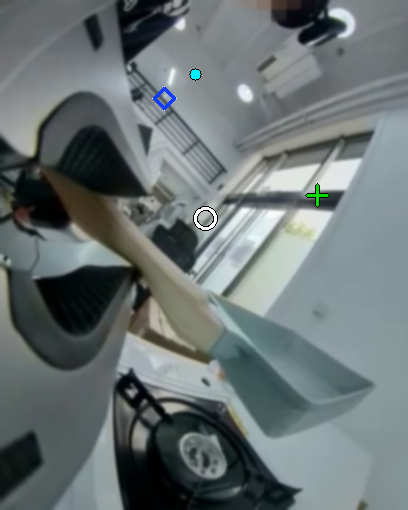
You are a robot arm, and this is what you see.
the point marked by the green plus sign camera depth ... 2.11 metres
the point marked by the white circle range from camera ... 4.96 metres
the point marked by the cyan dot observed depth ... 4.29 metres
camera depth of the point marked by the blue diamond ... 4.60 metres
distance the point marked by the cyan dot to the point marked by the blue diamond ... 1.36 metres
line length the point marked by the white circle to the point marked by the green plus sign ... 3.26 metres
